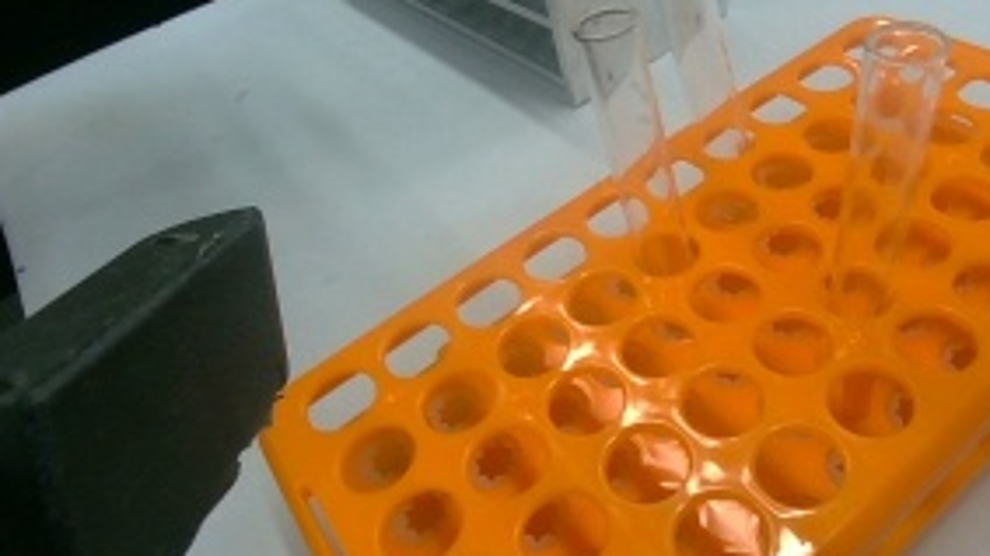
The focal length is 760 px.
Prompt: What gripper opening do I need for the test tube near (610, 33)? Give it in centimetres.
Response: 1.3 centimetres.

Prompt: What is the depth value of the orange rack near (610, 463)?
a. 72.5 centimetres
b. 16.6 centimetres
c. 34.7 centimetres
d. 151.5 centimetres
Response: b

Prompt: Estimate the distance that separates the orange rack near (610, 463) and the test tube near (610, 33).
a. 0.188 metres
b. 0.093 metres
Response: b

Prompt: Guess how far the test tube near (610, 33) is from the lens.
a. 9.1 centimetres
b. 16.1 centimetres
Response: b

